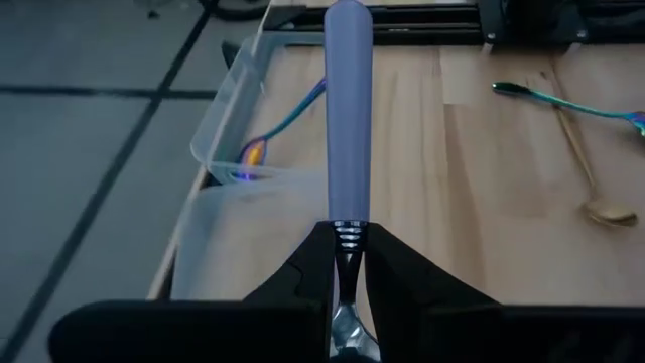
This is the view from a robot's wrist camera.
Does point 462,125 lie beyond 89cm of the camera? No.
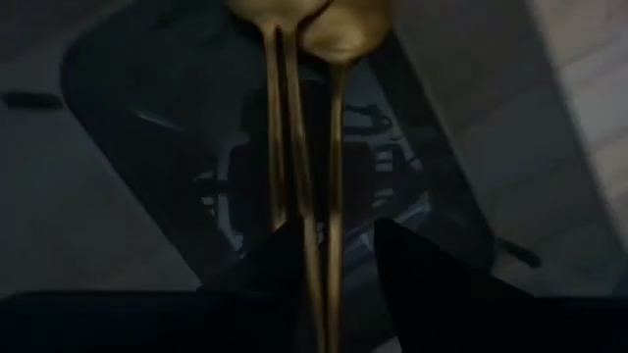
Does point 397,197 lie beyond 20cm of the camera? No.
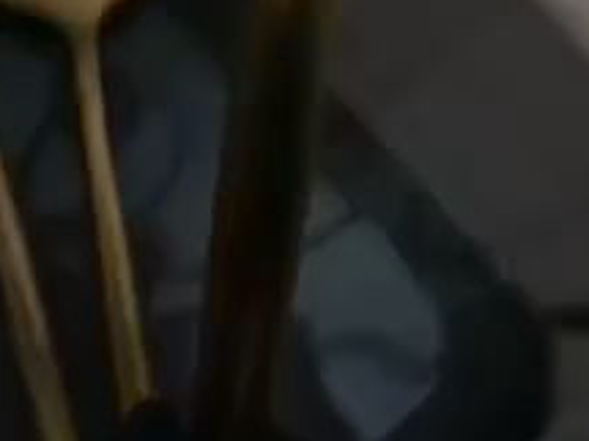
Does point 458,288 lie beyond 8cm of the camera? Yes.
